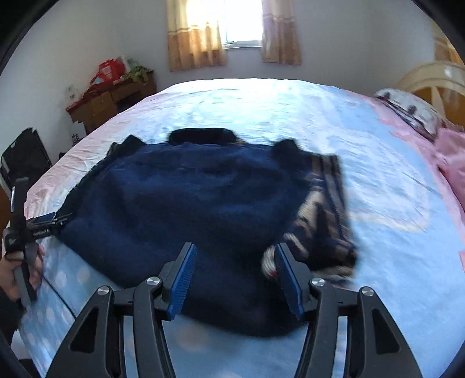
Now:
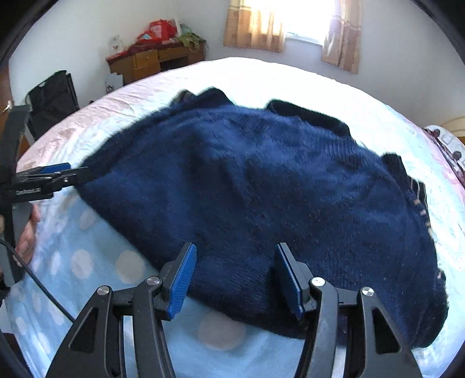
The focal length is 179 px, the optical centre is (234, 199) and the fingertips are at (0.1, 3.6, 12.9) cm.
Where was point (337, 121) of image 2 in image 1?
[221, 131]
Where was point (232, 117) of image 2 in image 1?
[138, 158]
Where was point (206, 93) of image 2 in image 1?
[125, 141]
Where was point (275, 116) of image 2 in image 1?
[170, 147]
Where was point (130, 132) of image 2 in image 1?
[79, 187]
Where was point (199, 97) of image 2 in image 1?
[120, 146]
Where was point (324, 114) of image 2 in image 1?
[210, 130]
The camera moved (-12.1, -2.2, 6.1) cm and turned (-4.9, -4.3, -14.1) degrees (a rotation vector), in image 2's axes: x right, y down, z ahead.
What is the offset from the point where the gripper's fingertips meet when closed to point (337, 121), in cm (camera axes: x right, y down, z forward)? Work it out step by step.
In image 1: (221, 131)
Lens distortion: too large to triangulate
Depth by eye: about 21.1 cm
Right of the camera: about 15.1 cm
Down from the camera: about -11.4 cm
Offset = (right, down, depth) - fingertips = (15.1, -11.4, 21.1) - (0.1, 3.6, 12.9) = (15.0, -15.0, 8.2) cm
Would closing now pinch that exact spot? no
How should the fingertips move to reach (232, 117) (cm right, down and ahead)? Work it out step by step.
In image 1: (138, 158)
Lens distortion: too large to triangulate
Depth by eye: about 21.9 cm
Right of the camera: about -0.2 cm
Down from the camera: about -10.9 cm
Offset = (right, down, depth) - fingertips = (-0.2, -10.9, 21.9) - (0.1, 3.6, 12.9) = (-0.3, -14.5, 9.0) cm
Would closing now pinch that exact spot? no
